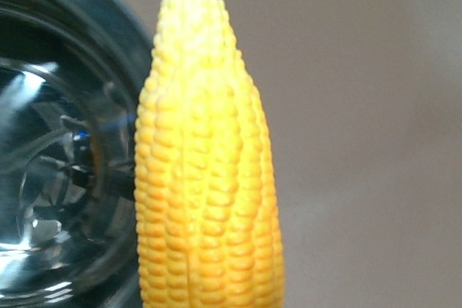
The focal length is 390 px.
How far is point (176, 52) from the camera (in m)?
0.107
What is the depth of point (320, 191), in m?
0.368
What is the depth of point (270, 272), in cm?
11.6
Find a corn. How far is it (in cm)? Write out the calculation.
Position in the image: (209, 247)
Endpoints: (137, 205), (276, 197)
Span in the image = sqrt((276 - 137)**2 + (205 - 197)**2) = 139 px
Actual span ~ 4.1 cm
Depth = focal length * actual span / span in the image = 390 * 4.1 / 139 = 11.5 cm
